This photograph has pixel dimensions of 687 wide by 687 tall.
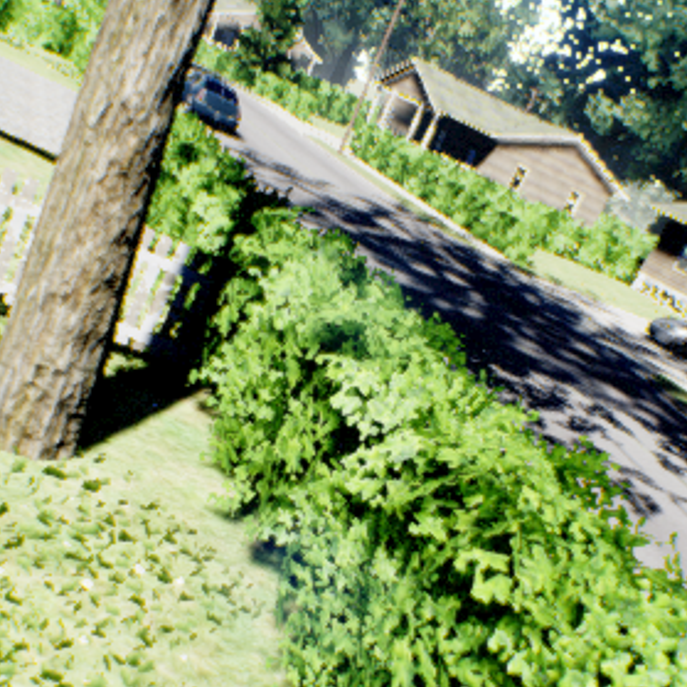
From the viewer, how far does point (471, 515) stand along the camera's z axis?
386 cm

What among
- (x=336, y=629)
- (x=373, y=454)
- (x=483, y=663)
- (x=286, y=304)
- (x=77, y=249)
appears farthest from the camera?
(x=286, y=304)

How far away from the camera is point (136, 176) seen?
550cm

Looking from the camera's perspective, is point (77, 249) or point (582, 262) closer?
point (77, 249)

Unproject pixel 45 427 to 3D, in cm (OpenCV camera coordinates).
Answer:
(-226, 66, 588)

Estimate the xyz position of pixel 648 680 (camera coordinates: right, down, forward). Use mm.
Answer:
(1076, 1199, 2686)

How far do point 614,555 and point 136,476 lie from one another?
4.01 metres

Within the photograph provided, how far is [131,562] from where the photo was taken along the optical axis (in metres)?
5.33

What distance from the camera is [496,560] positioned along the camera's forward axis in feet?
10.7

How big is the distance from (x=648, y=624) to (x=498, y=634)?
1.92ft

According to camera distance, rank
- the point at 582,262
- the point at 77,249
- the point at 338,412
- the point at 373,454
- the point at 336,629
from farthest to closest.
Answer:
the point at 582,262 > the point at 77,249 > the point at 338,412 > the point at 336,629 > the point at 373,454

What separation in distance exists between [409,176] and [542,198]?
18190 millimetres

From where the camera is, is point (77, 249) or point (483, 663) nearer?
point (483, 663)

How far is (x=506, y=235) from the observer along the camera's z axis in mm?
33701

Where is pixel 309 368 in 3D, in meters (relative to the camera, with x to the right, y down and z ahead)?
(-0.27, 0.22, 6.09)

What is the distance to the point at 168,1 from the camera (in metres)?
5.16

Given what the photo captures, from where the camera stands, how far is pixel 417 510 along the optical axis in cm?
430

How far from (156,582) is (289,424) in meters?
1.42

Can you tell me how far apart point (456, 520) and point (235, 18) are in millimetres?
79603

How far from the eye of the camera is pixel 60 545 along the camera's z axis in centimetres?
509

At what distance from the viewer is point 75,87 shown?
81.6ft

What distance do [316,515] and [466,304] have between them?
15.4 meters

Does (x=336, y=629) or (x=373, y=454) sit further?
(x=336, y=629)
